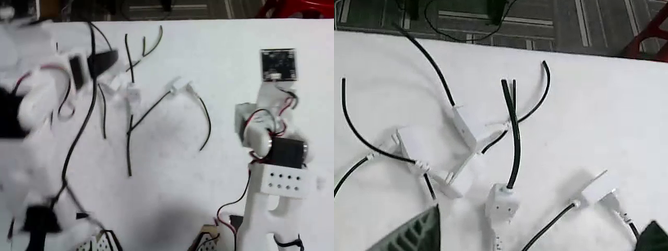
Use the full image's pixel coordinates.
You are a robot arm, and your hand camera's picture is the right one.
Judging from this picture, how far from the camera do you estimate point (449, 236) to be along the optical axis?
36.3 cm

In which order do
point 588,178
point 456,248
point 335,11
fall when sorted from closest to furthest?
point 456,248
point 588,178
point 335,11

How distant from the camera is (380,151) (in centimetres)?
38.8

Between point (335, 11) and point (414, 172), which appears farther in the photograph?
point (335, 11)

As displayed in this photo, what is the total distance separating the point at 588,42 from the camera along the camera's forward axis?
5.071ft

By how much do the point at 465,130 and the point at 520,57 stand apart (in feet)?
0.482

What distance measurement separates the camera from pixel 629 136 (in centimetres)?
47.8

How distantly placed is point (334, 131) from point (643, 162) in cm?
36.1

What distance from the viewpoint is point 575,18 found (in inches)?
63.07

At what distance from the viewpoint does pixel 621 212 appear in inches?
16.15

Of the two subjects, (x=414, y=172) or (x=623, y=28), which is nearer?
(x=414, y=172)

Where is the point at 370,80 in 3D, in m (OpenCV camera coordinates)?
(-0.158, -0.054, 0.442)

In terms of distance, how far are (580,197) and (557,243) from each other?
55mm

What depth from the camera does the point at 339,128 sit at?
0.400 m

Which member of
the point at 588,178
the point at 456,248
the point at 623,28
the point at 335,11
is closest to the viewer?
the point at 456,248

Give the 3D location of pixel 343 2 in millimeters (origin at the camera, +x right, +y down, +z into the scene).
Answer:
(-595, -462, 1389)

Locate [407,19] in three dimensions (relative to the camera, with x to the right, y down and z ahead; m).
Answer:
(-0.355, -0.400, 1.407)

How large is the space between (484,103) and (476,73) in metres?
0.046

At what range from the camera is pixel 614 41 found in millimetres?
1579

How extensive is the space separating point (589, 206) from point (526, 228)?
7.6 cm

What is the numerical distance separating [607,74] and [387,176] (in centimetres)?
32.3

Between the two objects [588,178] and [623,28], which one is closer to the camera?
[588,178]

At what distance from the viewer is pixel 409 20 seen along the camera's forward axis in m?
1.406
